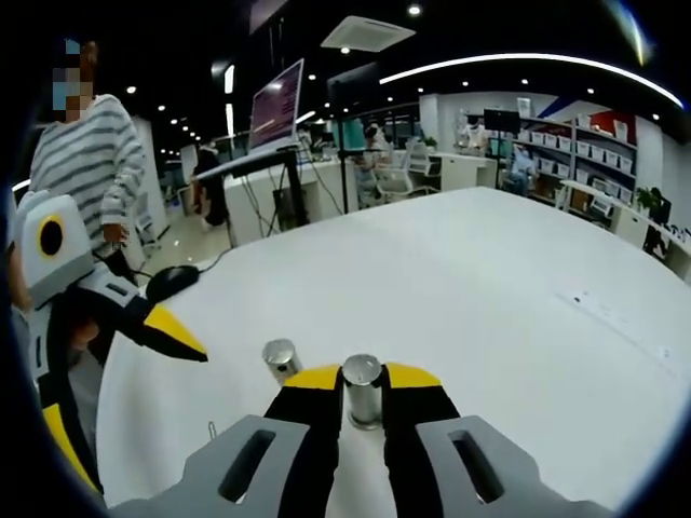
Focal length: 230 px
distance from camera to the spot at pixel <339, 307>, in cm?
Roughly 25 cm
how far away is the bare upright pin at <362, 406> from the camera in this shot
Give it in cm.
Roughly 12 cm
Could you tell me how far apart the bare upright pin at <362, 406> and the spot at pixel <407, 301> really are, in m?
Roughly 0.15 m
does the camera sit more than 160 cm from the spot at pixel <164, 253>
Yes
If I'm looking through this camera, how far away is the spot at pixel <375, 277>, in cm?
Roughly 29 cm
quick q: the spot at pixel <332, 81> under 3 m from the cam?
Yes
